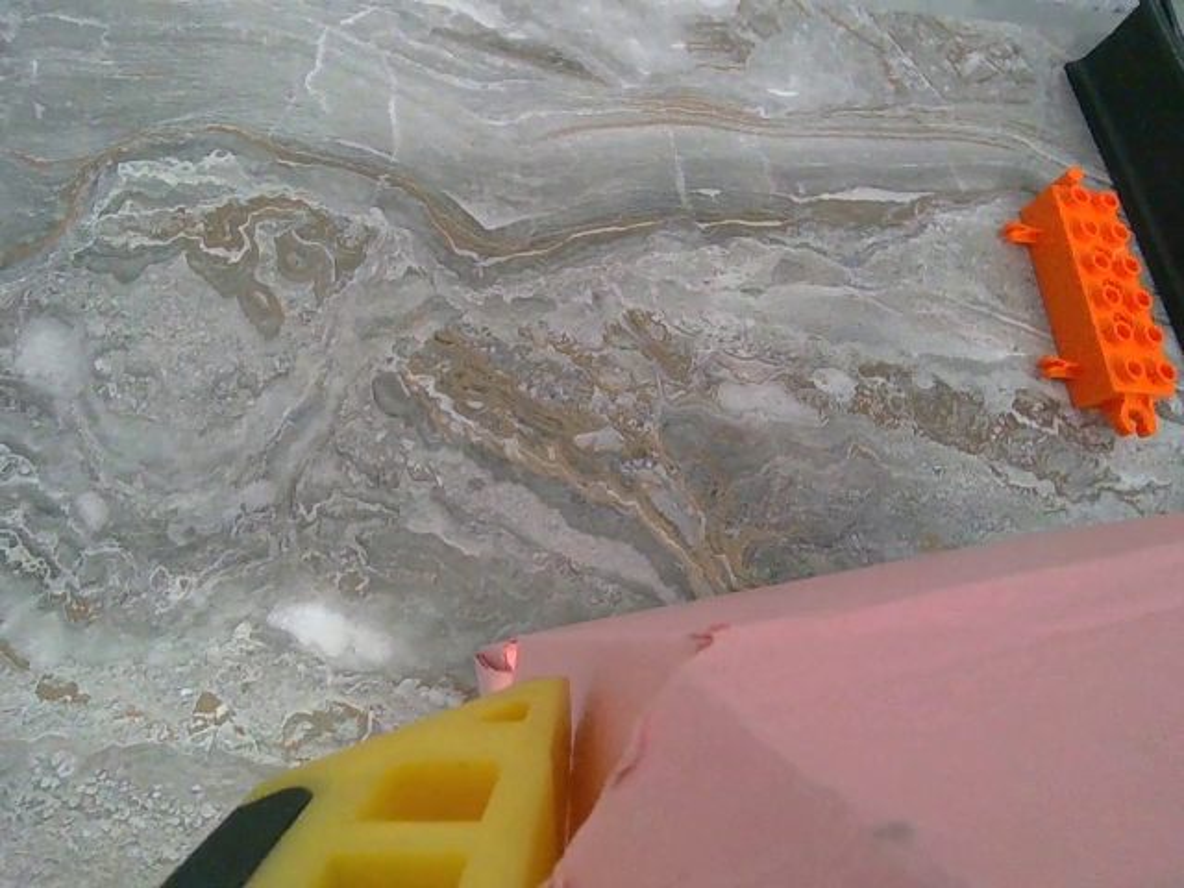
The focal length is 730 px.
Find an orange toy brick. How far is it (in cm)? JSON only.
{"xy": [1116, 370], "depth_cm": 27.8}
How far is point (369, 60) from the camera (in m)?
0.260
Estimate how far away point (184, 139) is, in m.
0.231
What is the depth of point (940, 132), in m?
0.328
